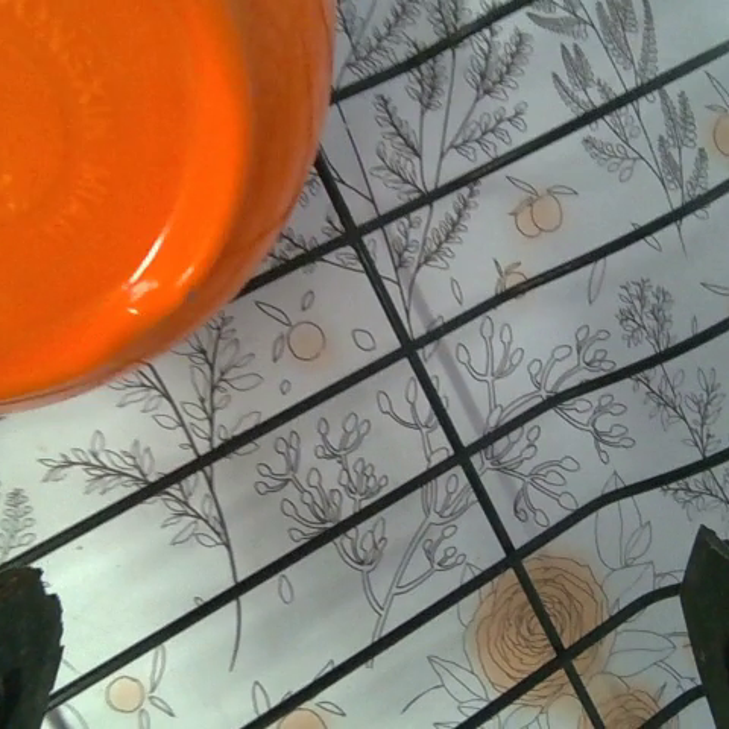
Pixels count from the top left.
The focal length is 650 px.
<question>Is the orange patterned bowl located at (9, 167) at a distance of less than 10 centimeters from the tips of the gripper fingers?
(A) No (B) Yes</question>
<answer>(B)</answer>
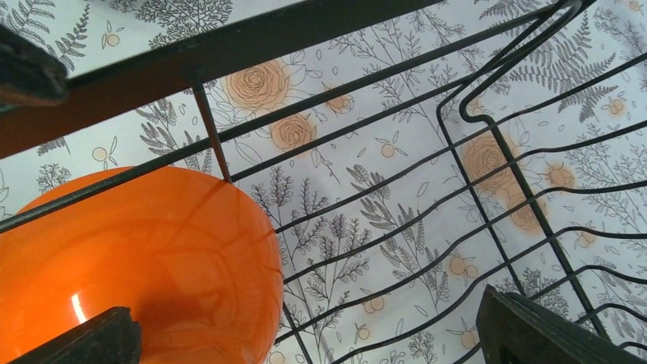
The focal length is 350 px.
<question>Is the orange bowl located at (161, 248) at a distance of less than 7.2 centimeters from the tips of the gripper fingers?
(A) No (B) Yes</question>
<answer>(B)</answer>
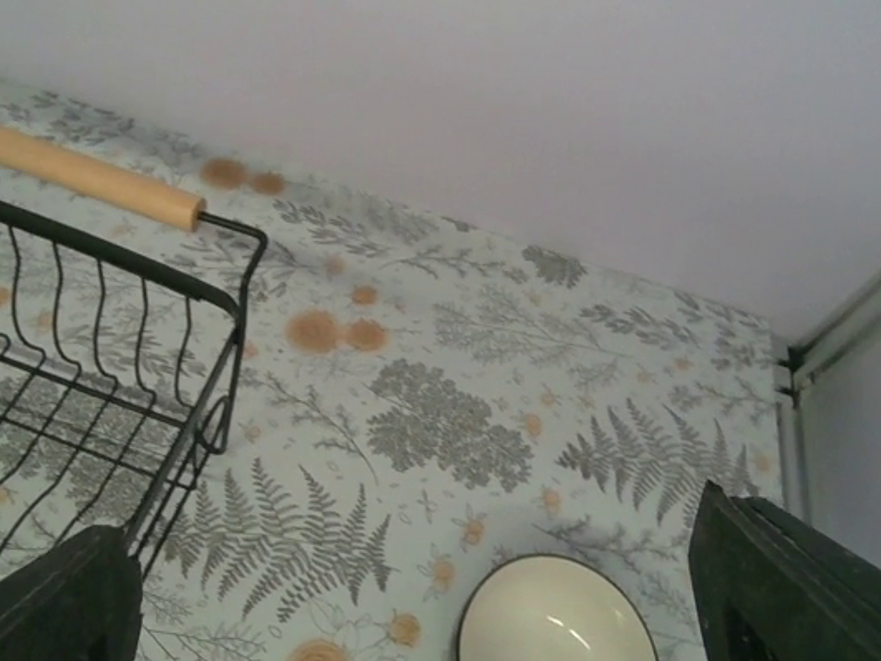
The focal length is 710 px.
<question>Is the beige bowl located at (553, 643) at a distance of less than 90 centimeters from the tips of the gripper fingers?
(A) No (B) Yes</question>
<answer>(B)</answer>
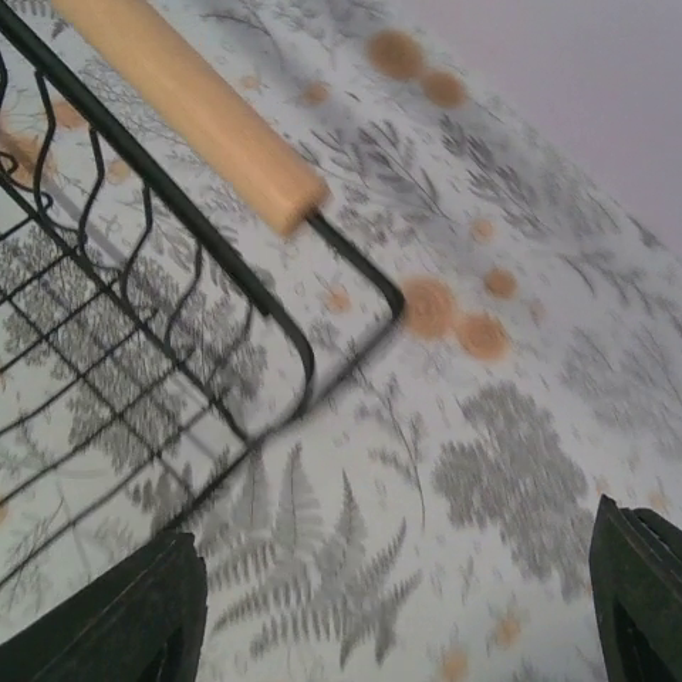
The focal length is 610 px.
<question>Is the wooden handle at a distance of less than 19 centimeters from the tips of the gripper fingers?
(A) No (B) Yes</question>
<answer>(B)</answer>
